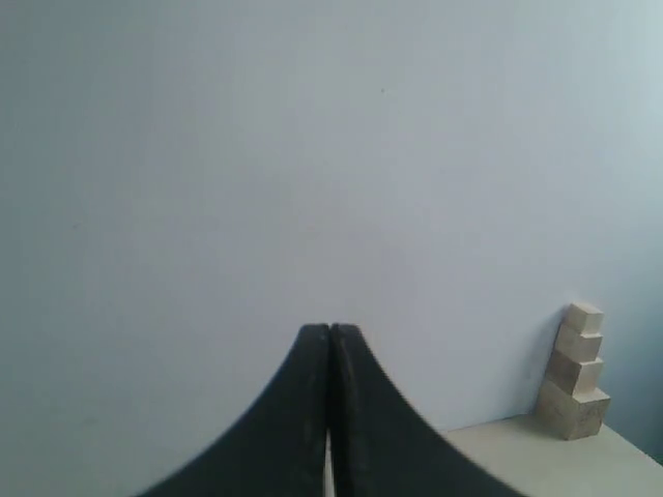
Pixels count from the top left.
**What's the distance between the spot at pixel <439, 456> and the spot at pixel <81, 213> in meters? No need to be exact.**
roughly 0.50 meters

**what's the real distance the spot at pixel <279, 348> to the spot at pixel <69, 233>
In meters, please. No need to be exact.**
roughly 0.29 meters

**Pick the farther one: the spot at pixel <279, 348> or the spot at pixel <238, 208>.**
the spot at pixel <279, 348>

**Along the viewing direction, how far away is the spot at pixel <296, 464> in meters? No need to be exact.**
roughly 0.06 meters

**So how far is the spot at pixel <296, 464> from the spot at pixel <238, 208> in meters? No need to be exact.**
roughly 0.51 meters

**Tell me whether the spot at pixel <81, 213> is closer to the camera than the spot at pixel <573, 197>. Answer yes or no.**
yes

